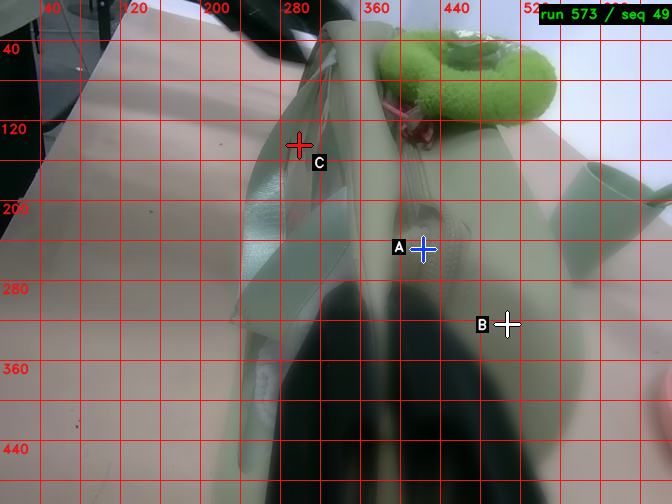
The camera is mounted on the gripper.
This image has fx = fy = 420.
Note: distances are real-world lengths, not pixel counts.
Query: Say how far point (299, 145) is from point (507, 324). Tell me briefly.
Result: Between point (299, 145) and point (507, 324), the distance is 14.6 centimeters.
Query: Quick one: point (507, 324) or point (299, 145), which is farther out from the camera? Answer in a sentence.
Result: Comparing point (507, 324) and point (299, 145), the more distant object is point (299, 145).
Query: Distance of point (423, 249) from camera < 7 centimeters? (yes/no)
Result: No
